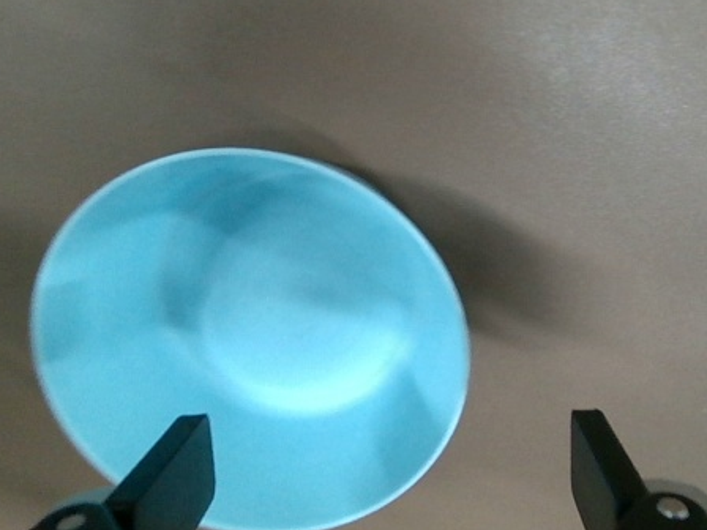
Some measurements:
Before approaching the blue bowl seen at 248,333, how far must I move horizontally and vertically to be lined up? Roughly is fine.
5cm to the left / 1cm up
how far in front of the tool tip is the blue bowl seen at 248,333, along the approach
Roughly is fine.
5cm
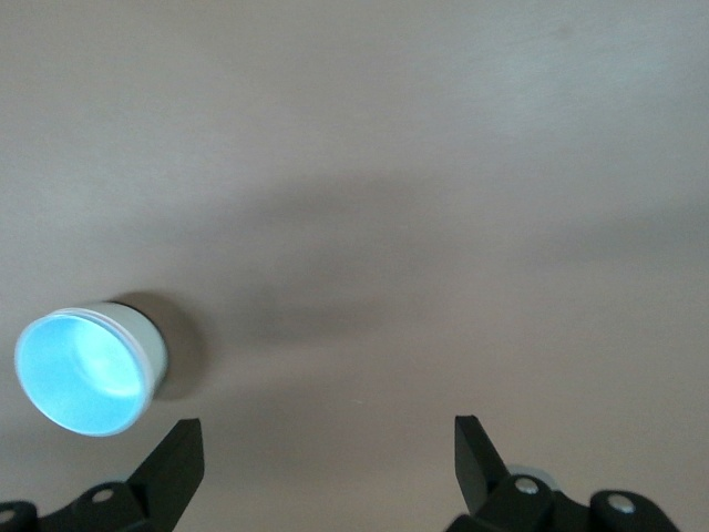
how far in front of the tool tip is the blue bowl seen at 83,369, along the approach
Roughly is fine.
23cm
